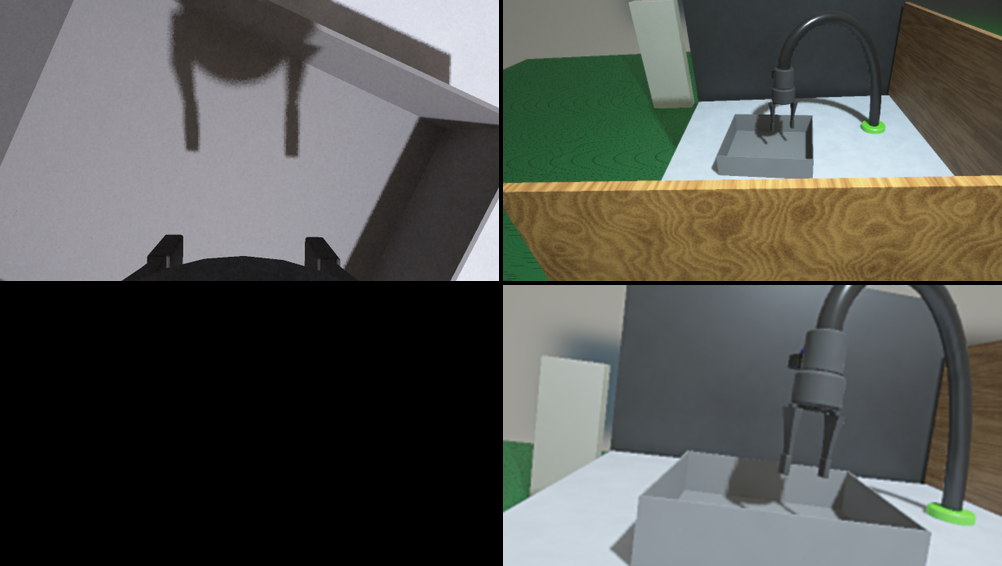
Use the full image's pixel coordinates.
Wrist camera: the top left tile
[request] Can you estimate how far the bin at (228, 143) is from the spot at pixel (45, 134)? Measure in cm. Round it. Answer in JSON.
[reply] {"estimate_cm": 15}
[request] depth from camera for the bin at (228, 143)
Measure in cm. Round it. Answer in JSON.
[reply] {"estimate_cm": 25}
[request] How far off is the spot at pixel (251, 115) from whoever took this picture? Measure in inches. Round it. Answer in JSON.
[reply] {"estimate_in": 10}
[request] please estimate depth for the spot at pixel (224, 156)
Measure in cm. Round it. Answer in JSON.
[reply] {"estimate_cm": 25}
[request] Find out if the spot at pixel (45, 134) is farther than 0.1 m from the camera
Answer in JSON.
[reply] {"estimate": true}
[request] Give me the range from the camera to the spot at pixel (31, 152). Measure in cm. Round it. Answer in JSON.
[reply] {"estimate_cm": 25}
